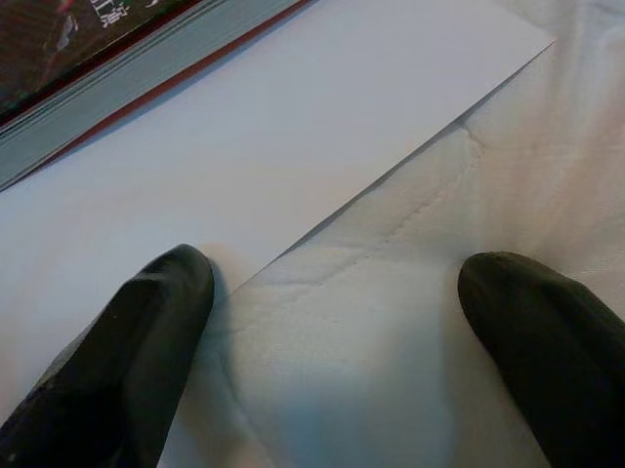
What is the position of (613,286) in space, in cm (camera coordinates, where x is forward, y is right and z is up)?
(9.3, 7.3, -1.4)

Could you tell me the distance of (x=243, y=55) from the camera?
12.6 cm

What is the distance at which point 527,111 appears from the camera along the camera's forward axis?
11.1 centimetres

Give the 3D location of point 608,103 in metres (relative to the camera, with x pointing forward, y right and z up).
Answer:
(0.107, 0.083, 0.035)

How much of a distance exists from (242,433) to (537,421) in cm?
6.2

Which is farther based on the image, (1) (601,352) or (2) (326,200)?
(2) (326,200)

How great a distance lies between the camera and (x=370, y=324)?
0.098 m

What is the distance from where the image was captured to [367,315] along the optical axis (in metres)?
0.099

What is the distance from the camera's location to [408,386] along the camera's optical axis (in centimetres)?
9.1

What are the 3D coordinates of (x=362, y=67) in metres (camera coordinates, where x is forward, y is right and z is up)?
(0.119, 0.016, 0.050)

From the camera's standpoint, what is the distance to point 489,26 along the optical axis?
0.394 feet

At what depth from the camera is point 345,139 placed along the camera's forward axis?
0.368 feet

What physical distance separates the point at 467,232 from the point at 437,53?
57mm

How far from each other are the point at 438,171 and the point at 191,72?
0.083m

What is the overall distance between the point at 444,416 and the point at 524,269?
38 millimetres

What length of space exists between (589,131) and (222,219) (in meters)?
0.104

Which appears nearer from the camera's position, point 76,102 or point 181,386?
point 181,386

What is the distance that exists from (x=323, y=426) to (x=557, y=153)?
0.307 feet

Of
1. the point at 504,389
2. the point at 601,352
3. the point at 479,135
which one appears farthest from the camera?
the point at 479,135

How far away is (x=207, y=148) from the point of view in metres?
0.118

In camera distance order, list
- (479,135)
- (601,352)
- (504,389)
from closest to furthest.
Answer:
(601,352) < (504,389) < (479,135)

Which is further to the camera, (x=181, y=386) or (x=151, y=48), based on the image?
(x=151, y=48)

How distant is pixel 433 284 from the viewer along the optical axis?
102mm
